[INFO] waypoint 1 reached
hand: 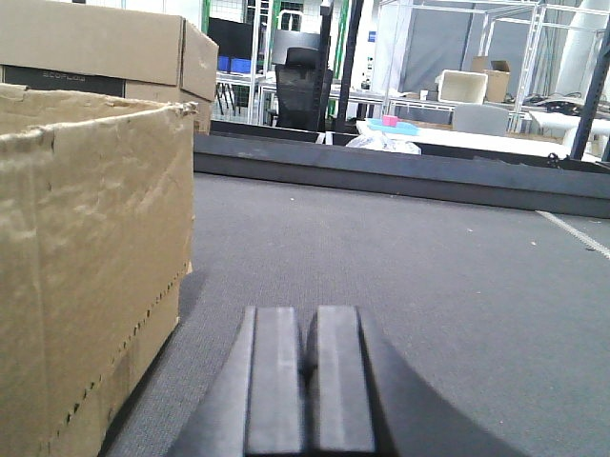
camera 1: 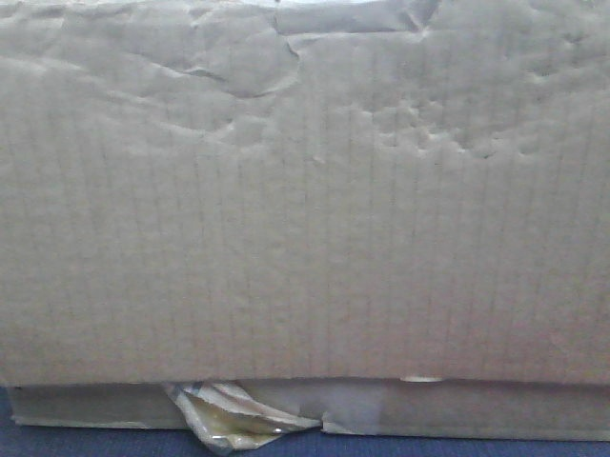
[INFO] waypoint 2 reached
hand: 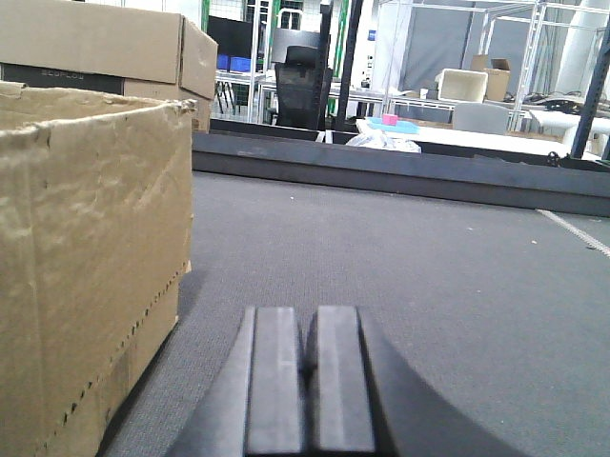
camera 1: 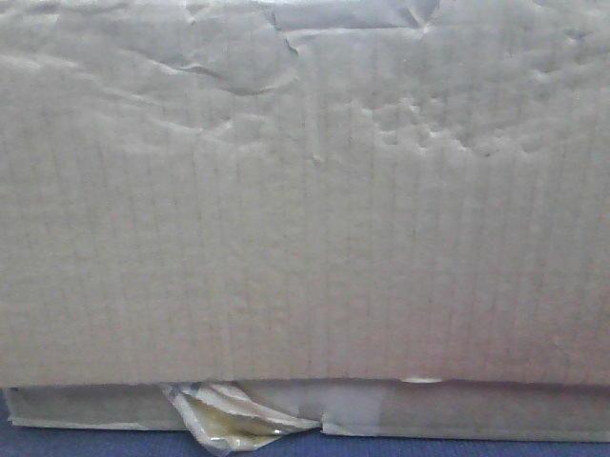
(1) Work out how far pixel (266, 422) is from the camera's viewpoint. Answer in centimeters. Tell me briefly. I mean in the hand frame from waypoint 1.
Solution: Depth: 7.5 cm.
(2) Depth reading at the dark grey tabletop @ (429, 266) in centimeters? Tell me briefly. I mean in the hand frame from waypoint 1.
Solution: About 61.6 cm from the camera.
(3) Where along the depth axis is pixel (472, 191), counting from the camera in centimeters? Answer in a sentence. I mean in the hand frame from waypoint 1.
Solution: The camera is 100.3 cm from pixel (472, 191).
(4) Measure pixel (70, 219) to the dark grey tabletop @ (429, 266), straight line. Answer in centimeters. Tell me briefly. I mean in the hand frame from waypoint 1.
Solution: Straight line: 50.0 cm.
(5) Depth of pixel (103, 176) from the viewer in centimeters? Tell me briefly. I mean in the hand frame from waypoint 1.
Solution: 22.4 cm.
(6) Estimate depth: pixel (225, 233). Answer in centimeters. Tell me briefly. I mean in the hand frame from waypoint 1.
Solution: Around 66.6 cm.
